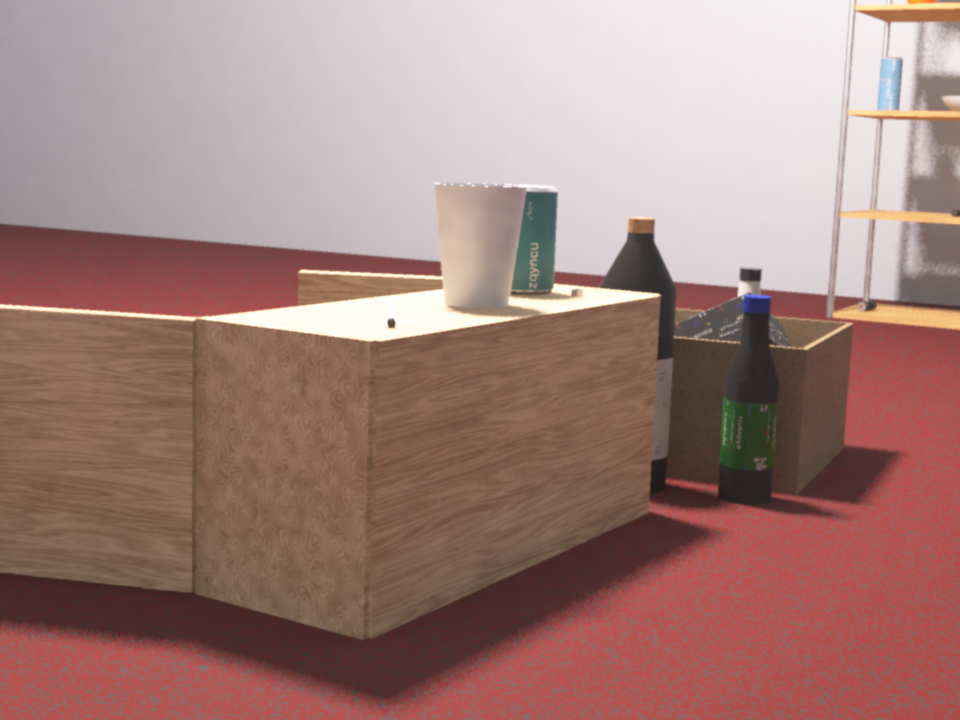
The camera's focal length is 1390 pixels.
The cup at pixel (478, 241) sits 1.28 metres from the camera.
Seen from the camera, the spot at pixel (497, 172) lies at a depth of 4.50 metres.
The depth of the bottle at pixel (750, 412) is 1.54 metres.
